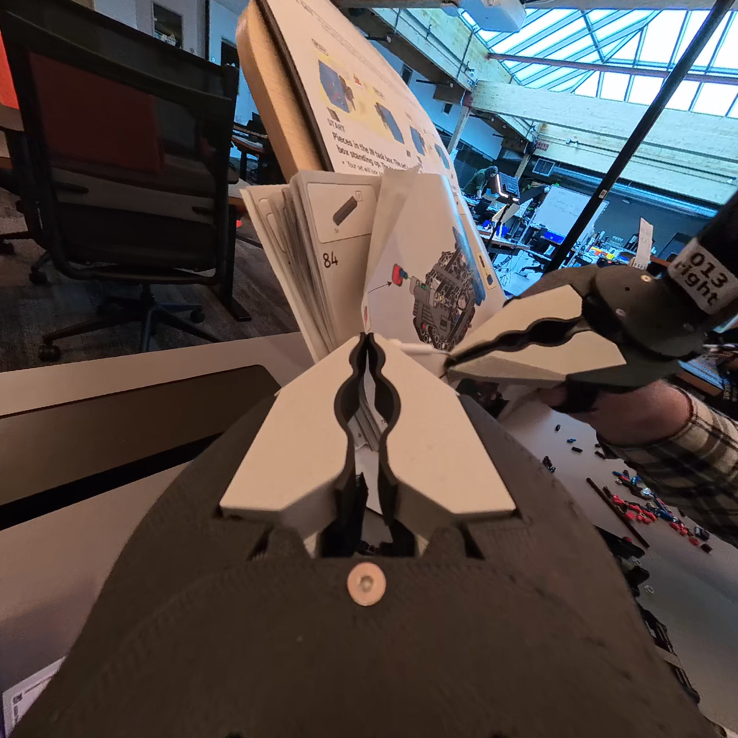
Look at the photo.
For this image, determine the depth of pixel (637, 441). 262 mm
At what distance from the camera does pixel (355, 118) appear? 191 mm
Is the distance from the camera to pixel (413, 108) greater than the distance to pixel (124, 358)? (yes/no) No
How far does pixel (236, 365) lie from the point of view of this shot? 416 mm
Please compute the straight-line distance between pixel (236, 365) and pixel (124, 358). 121 mm
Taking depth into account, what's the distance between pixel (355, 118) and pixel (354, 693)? 247 mm
